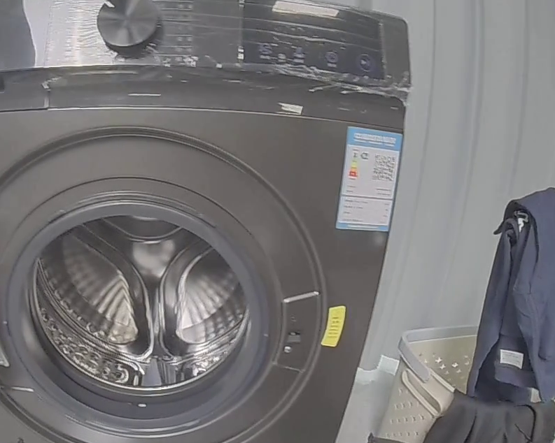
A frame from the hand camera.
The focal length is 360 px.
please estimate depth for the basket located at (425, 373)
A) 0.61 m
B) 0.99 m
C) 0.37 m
A
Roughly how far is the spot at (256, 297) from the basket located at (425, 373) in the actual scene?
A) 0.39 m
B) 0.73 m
A
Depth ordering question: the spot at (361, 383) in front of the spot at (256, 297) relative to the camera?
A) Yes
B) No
B
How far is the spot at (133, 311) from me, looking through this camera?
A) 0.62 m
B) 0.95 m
A
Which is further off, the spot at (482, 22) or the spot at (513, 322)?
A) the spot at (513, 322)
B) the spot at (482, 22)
B
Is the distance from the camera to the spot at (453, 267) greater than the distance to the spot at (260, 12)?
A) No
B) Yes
B
